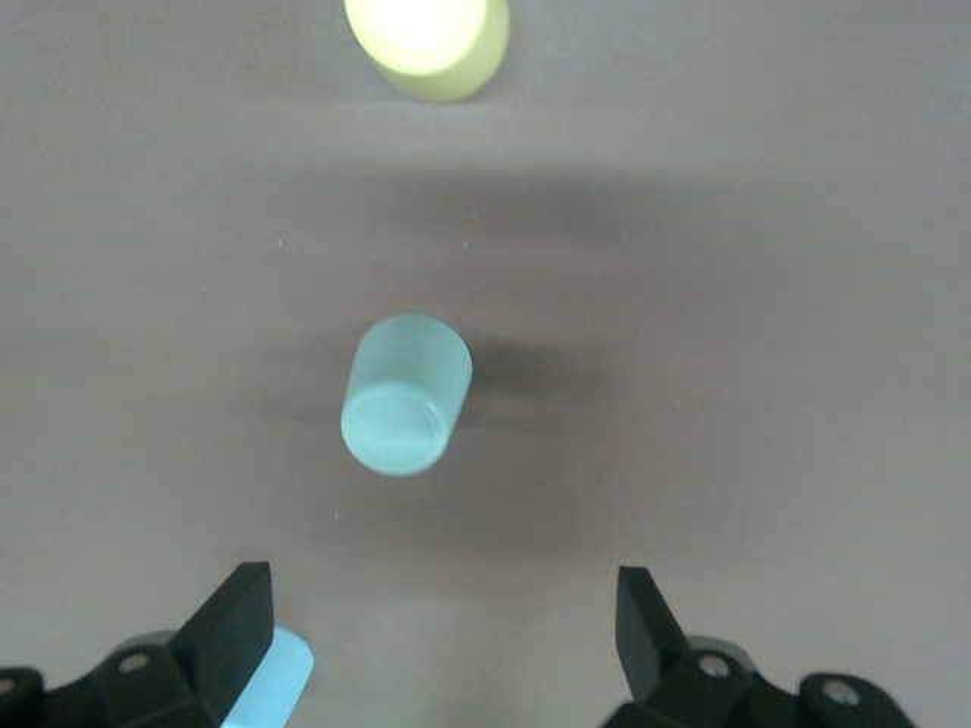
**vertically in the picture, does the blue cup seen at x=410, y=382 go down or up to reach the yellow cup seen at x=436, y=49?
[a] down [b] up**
b

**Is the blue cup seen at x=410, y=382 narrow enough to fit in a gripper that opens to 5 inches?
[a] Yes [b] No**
a

